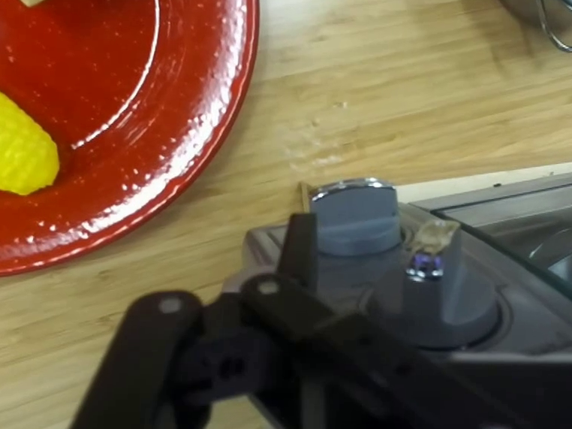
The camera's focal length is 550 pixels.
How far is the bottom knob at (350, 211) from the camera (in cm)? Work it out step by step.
True span ~ 2.7 cm
Edge pixels: (347, 180), (355, 255)
Apparent span = sqrt((355 - 347)**2 + (255 - 180)**2) = 75 px
Depth = focal length * true span / apparent span = 550 * 2.7 / 75 = 19.8 cm
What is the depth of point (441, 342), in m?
0.139
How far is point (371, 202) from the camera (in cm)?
20.1
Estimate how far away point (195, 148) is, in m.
0.272
